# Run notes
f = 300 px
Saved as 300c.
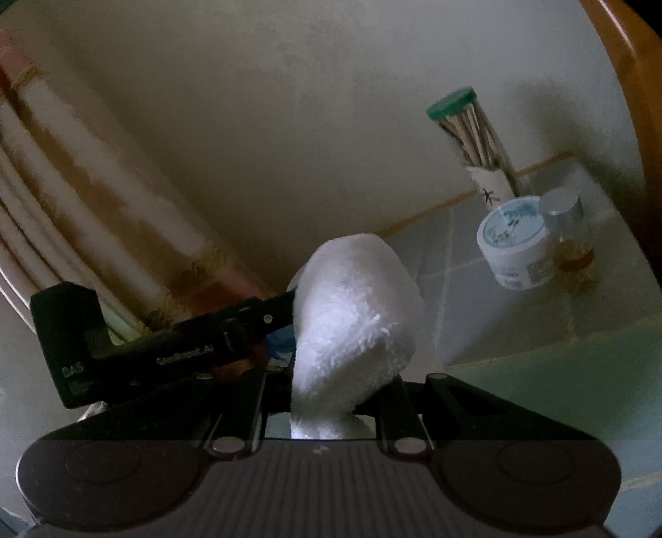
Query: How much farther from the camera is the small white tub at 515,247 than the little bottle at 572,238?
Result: My estimate is 56 mm.
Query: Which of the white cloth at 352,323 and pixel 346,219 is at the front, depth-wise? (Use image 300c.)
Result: The white cloth at 352,323 is closer to the camera.
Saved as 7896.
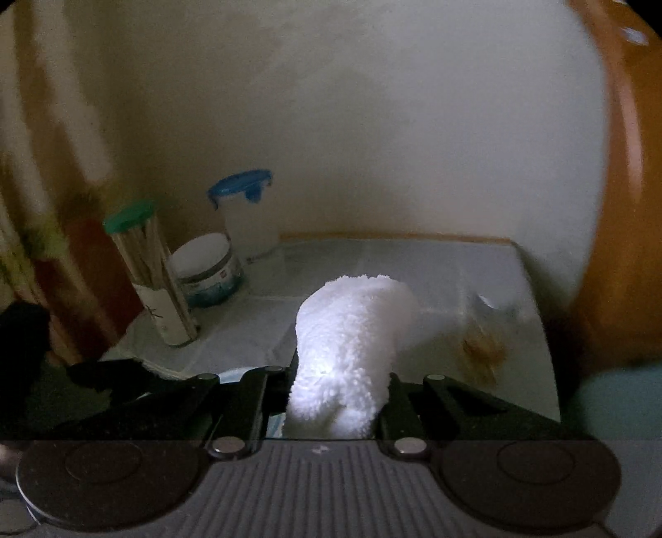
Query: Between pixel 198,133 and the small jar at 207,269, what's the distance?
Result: roughly 303 mm
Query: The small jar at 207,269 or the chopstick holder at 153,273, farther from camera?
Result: the small jar
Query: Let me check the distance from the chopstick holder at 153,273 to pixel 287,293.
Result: Around 177 mm, point to point.
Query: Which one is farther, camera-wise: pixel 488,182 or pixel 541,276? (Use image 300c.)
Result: Pixel 488,182 is deeper.
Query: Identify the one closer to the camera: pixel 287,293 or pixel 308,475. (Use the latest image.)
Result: Pixel 308,475 is nearer the lens.
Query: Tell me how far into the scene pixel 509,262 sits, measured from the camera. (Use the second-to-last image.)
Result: It's 261 mm away.
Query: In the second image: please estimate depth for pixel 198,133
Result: It's 504 mm away.
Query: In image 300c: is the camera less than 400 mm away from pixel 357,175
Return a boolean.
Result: false
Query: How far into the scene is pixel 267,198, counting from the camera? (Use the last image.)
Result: I'd say 363 mm.
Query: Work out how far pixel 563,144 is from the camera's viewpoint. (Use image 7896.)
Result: About 316 mm.
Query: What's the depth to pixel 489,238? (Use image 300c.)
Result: 286 mm or so.
